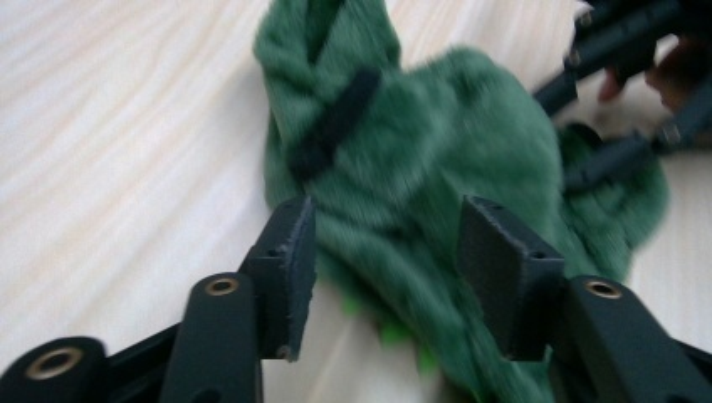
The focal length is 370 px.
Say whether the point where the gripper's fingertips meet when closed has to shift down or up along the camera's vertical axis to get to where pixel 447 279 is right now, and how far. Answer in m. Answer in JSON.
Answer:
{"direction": "down", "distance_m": 0.025}

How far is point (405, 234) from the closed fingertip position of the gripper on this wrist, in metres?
0.047

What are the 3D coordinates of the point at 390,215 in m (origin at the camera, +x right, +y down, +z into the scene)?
(0.015, 0.006, 0.157)

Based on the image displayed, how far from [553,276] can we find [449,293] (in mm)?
81

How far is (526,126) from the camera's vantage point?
0.483ft

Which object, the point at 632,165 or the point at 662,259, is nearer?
the point at 632,165

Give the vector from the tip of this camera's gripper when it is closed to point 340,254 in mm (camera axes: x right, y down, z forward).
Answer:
(-17, 15, 44)

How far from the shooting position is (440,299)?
147 millimetres

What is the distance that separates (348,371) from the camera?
15.3 cm

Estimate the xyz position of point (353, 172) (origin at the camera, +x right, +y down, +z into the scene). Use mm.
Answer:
(-1, -13, 159)

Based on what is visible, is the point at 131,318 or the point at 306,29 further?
the point at 306,29

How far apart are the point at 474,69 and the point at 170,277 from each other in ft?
0.532

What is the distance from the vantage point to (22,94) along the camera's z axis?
0.198 m

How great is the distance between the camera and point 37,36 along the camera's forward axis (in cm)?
22.0

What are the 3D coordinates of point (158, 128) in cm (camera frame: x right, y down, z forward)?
(-10.8, -4.0, 19.9)

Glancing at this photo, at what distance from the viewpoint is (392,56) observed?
0.181 metres

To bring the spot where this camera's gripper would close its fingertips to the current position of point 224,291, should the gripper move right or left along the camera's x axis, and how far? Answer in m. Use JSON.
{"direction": "left", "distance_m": 0.034}

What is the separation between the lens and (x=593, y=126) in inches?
9.89

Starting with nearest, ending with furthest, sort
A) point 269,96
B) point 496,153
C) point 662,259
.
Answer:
point 496,153 → point 269,96 → point 662,259

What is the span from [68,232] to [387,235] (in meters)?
0.144

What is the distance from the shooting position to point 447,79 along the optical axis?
162mm

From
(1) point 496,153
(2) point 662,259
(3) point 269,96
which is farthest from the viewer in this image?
(2) point 662,259

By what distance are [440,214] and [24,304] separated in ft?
0.571

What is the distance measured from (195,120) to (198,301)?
16.8 centimetres

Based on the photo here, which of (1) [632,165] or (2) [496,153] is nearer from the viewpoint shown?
(2) [496,153]

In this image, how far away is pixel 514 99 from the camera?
0.498 feet

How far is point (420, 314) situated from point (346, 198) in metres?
0.057
